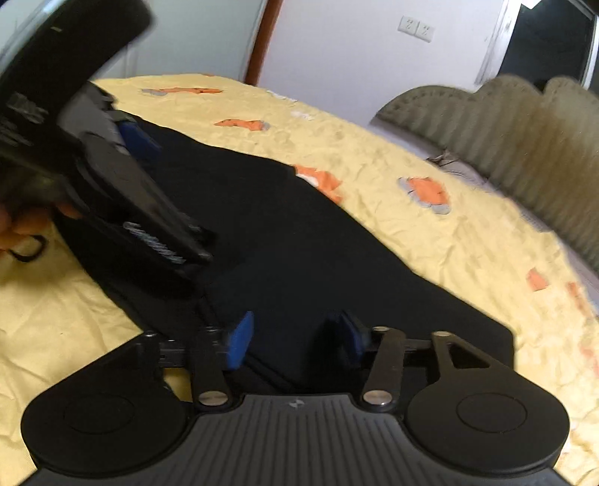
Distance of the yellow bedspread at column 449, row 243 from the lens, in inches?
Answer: 12.9 inches
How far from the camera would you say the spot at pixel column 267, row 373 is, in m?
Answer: 0.123 meters
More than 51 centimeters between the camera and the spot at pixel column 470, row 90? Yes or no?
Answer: yes
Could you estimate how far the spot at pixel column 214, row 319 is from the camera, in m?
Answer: 0.139 meters
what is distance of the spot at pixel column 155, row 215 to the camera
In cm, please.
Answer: 12.5 centimeters
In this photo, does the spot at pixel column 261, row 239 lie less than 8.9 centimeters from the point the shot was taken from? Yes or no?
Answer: no
